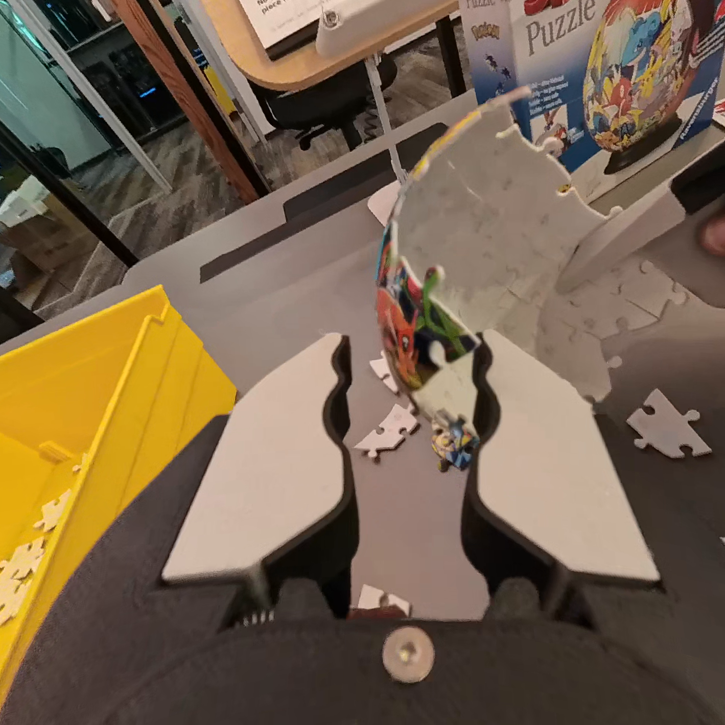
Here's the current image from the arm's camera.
front-most of the silver screw at (x=408, y=655), the spot at pixel (x=171, y=204): the silver screw at (x=408, y=655)
depth reading for the spot at pixel (x=6, y=584): 32.0 cm
the spot at pixel (x=116, y=0) depth value: 210.0 cm
farther object (the spot at pixel (x=389, y=308) | the spot at pixel (x=278, y=77)): the spot at pixel (x=278, y=77)
camera-to-spot at pixel (x=265, y=554) distance: 6.6 cm
depth at the spot at pixel (x=115, y=219): 397.9 cm
